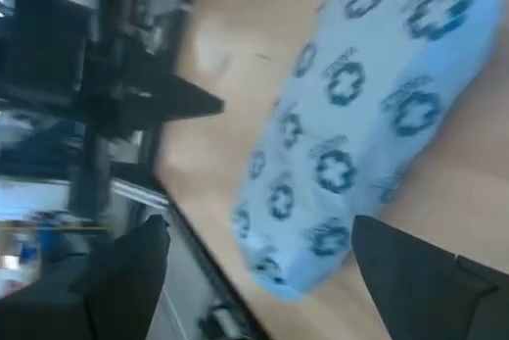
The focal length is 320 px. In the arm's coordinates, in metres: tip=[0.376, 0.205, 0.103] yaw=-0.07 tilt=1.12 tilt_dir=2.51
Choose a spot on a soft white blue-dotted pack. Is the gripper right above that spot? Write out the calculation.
Soft white blue-dotted pack: pixel (394, 54)
Where the gripper would land: (445, 228)
Error right in the image ≈ 0.010 m (measured in the arm's xy plane; from this camera angle, the point appears left of the landing spot)
Error up in the image ≈ 0.079 m
Image right, in the arm's axes = (cos(yaw), sin(yaw)) = (cos(-0.07), sin(-0.07)) = (0.998, -0.070)
Image up, in the arm's axes = (-sin(yaw), cos(yaw)) = (0.070, 0.998)
Move = error right · image right + error up · image up = 0.010 · (0.998, -0.070) + 0.079 · (0.070, 0.998) = (0.016, 0.078) m
Goal = tip + move = (0.376, 0.205) + (0.016, 0.078) = (0.392, 0.283) m
Length of the move = √(0.016² + 0.078²) = 0.080 m
Lined up (within 0.02 m)? 0.080 ≥ 0.02, so no
